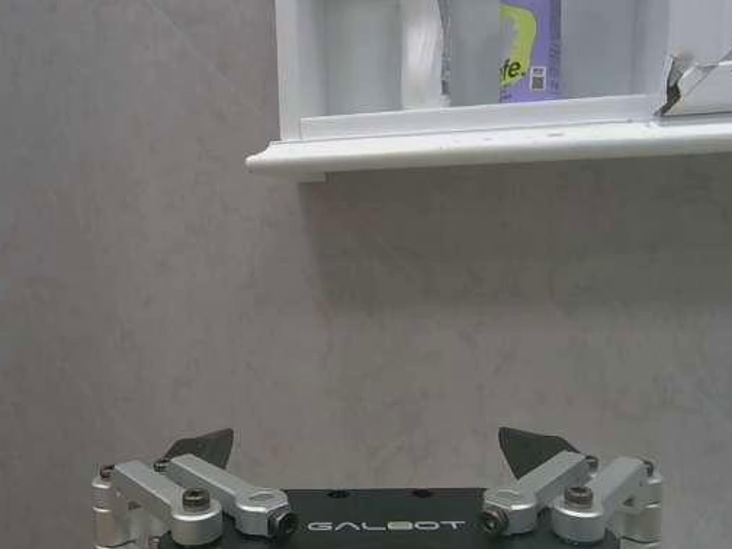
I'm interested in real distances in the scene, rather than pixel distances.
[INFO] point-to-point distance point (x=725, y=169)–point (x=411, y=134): 0.267 m
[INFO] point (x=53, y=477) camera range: 0.641 m
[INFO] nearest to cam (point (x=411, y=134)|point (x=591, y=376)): point (x=411, y=134)
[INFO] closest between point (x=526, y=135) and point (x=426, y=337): point (x=526, y=135)
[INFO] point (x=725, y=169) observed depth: 0.484 m
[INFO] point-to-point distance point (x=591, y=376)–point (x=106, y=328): 0.499 m
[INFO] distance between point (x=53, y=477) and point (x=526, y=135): 0.634 m
